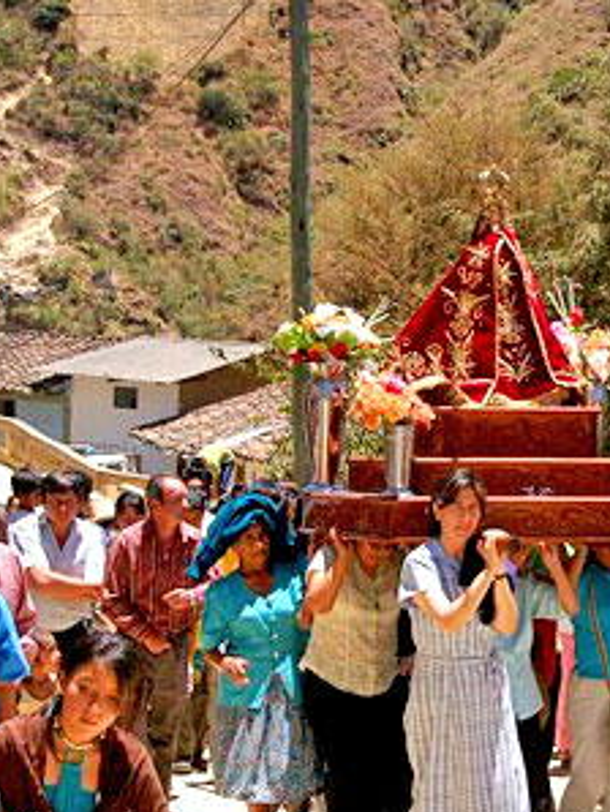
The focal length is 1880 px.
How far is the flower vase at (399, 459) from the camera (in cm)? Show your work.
Endpoints: (400, 422), (396, 496)
True span ≈ 32.7 cm
Span in the image = √((400 - 396)² + (496 - 422)²) = 74 px
Distance = focal length · true span / span in the image = 1880 · 32.7 / 74 = 830.8 cm
